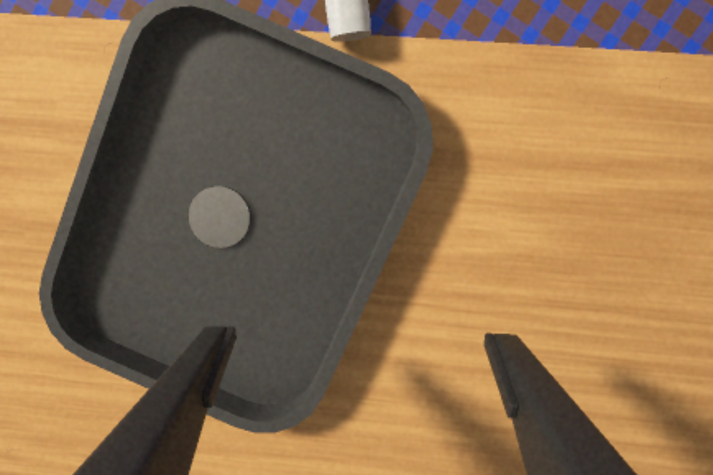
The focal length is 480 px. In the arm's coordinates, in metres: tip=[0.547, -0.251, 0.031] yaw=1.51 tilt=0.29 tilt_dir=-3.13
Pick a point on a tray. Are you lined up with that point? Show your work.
Tray: pixel (291, 176)
Where the gripper would land: (361, 290)
Error right in the image ≈ -0.028 m
Error up in the image ≈ 0.041 m
Image right, in the arm's axes = (cos(yaw), sin(yaw)) = (cos(1.51), sin(1.51)) = (0.061, 0.998)
Image up, in the arm's axes = (-sin(yaw), cos(yaw)) = (-0.998, 0.061)
Move = error right · image right + error up · image up = -0.028 · (0.061, 0.998) + 0.041 · (-0.998, 0.061) = (-0.043, -0.025) m
Goal = tip + move = (0.547, -0.251) + (-0.043, -0.025) = (0.504, -0.276) m
Length of the move = √((-0.043)² + (-0.025)²) = 0.050 m
Lined up (within 0.02 m)? 0.050 ≥ 0.02, so no
